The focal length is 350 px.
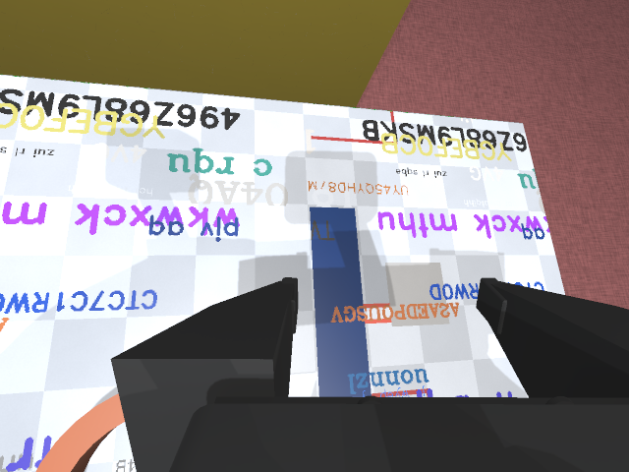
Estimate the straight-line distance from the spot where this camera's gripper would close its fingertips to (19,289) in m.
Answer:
0.18

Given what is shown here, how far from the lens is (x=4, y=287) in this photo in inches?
6.91

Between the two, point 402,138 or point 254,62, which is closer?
point 402,138

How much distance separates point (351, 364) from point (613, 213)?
147.0 centimetres

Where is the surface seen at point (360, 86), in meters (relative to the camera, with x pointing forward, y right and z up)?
(0.657, 0.085, 0.278)

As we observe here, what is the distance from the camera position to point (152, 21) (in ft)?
1.66

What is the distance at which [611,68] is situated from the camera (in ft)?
4.82

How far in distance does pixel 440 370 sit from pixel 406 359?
2.2cm

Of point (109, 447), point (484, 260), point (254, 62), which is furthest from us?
point (254, 62)

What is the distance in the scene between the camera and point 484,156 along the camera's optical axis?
0.26 metres

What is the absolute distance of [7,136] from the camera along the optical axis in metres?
0.20

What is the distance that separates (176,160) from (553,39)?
1789 mm

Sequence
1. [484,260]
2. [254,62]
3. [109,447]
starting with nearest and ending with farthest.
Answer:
1. [109,447]
2. [484,260]
3. [254,62]

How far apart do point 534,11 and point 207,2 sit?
5.154ft

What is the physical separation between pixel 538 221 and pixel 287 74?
1.635 feet

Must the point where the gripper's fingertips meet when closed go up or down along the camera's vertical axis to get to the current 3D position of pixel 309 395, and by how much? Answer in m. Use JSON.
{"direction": "down", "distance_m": 0.065}

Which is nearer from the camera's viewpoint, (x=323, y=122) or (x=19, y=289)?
(x=19, y=289)

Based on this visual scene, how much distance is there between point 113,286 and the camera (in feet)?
0.61

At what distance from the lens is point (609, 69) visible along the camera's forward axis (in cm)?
146.6

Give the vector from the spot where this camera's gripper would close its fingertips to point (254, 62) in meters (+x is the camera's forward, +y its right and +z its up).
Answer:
(0.454, -0.128, 0.309)

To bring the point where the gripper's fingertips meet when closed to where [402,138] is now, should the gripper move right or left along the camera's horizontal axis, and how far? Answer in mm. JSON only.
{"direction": "right", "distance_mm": 35}

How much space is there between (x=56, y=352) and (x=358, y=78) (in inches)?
24.05

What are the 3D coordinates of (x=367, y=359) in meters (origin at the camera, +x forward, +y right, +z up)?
(0.203, 0.030, -0.071)

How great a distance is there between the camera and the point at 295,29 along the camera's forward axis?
0.53 meters

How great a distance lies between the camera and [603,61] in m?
1.47

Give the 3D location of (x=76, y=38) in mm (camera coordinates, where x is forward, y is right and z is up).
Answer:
(526, -354, 293)
